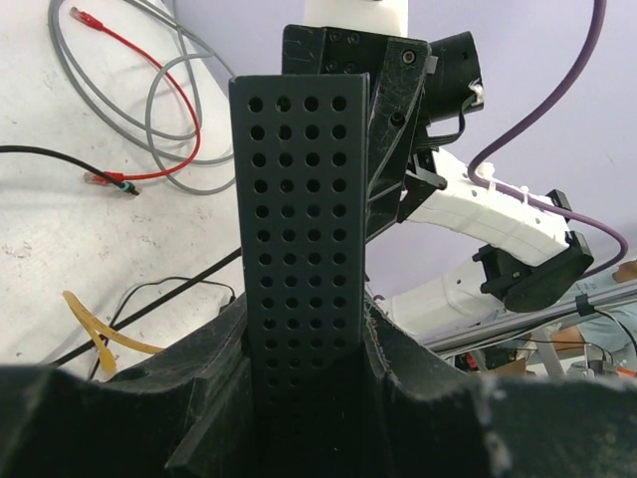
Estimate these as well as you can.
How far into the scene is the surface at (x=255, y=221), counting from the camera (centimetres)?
I'd estimate 8.6 cm.
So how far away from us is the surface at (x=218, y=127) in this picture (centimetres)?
77.9 cm from the camera.
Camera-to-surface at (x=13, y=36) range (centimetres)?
Roughly 52.0 cm.
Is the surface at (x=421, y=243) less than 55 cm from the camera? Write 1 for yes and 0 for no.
0
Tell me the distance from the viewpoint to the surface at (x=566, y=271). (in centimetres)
45.1 cm or so.
